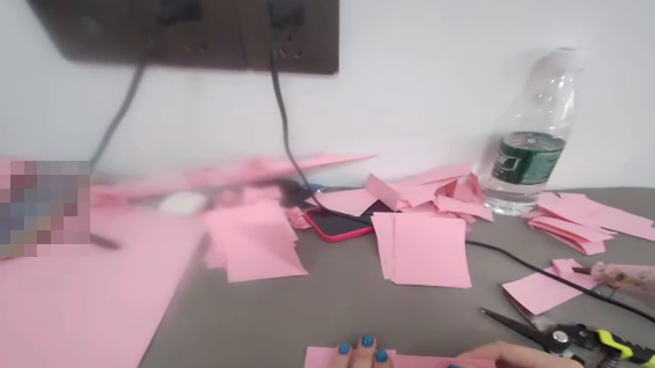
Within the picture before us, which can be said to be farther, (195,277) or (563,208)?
(563,208)

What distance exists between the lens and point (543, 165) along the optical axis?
0.364 m

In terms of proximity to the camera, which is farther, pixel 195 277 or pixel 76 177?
pixel 76 177

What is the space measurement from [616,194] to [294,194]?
0.419 m

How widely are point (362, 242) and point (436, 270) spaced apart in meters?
0.085

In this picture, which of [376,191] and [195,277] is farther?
[376,191]

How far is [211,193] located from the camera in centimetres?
45.0

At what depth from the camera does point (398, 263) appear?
0.345m

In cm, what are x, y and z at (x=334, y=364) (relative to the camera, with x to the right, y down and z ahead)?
(0.4, 18.9, 26.0)

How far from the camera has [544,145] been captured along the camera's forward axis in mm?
380

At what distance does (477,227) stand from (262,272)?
24.3cm

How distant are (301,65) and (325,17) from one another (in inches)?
2.10

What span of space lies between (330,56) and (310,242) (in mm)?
235

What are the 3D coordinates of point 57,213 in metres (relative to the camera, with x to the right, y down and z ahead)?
(-0.268, 0.041, 0.386)

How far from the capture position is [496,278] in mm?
326

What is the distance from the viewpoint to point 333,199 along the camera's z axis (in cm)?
44.7

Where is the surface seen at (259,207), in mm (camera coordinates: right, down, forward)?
(-73, 35, 396)

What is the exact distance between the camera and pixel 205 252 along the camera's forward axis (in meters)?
0.365

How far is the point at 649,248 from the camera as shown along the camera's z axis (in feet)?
1.148

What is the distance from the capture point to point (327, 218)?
15.92 inches

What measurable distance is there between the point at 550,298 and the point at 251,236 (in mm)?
291
